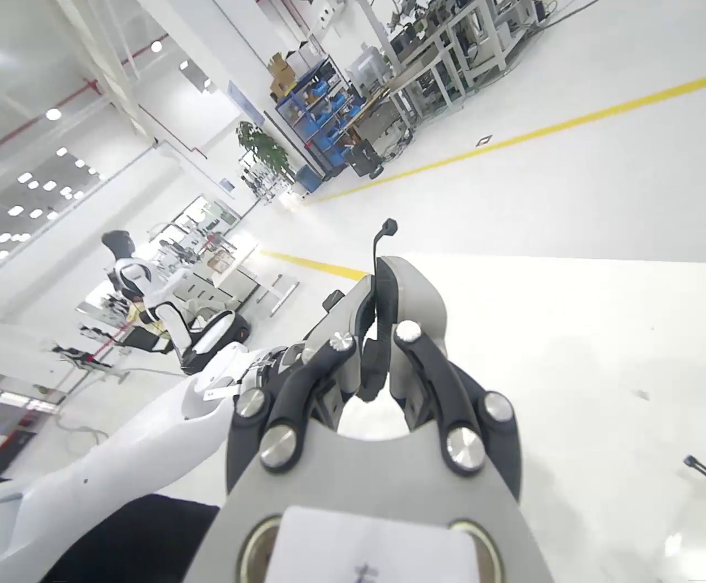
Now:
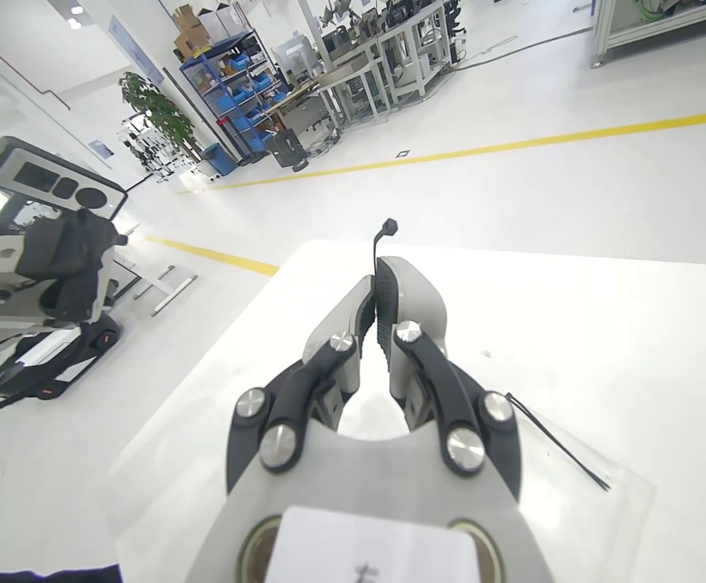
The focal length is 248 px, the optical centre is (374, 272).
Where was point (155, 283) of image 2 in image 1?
[270, 289]
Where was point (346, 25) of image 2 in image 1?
[412, 20]
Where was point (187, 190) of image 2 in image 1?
[286, 208]
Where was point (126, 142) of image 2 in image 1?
[242, 177]
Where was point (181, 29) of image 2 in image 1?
[274, 75]
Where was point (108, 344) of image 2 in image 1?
[243, 339]
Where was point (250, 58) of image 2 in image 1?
[327, 83]
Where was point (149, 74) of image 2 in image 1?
[255, 119]
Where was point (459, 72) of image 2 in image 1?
[548, 30]
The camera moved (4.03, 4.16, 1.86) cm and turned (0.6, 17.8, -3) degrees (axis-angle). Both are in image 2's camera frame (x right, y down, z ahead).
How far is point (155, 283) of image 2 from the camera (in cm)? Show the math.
In image 1: (270, 289)
Lens distortion: small
Corrected for the turn = (270, 289) rotated by (-0.6, -17.8, 3) degrees = (161, 287)
Parallax in x = 161 - 155 = 6 px, too small to triangulate
Depth by eye: about 235.8 cm
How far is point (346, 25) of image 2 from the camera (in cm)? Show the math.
In image 1: (412, 20)
Lens distortion: small
Corrected for the turn = (412, 20) rotated by (-0.6, -17.8, 3) degrees = (347, 27)
Parallax in y = 27 - 25 = 2 px, too small to triangulate
Depth by eye: about 354.2 cm
